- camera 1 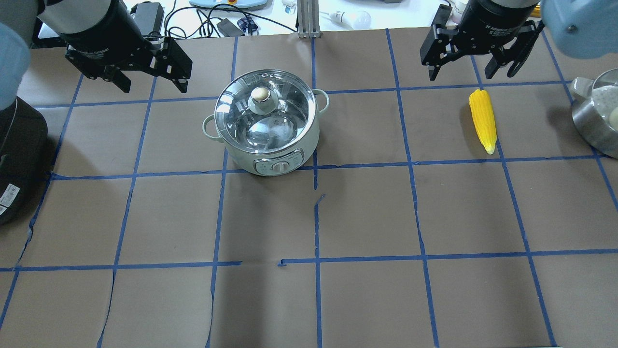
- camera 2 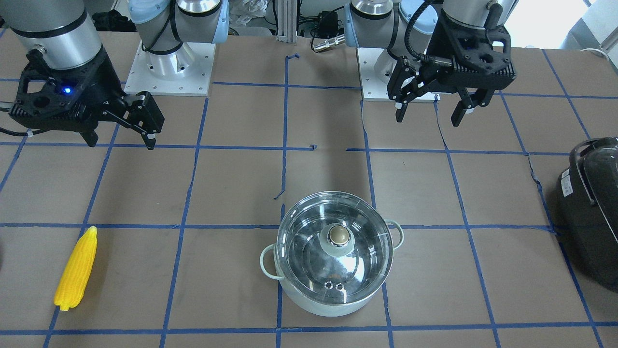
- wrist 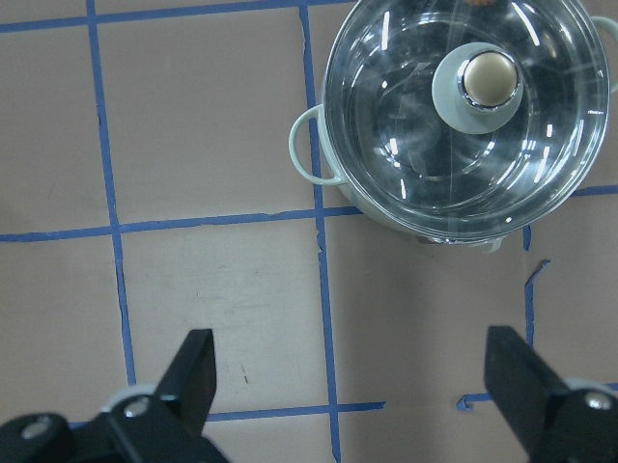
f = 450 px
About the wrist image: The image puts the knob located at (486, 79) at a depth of 31.4cm.
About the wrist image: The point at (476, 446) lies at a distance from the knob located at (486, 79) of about 43.6cm.
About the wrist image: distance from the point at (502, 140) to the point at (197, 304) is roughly 37.5cm
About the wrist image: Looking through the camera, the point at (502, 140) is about 43.2cm away.
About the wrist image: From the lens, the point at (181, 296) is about 52.9cm away.
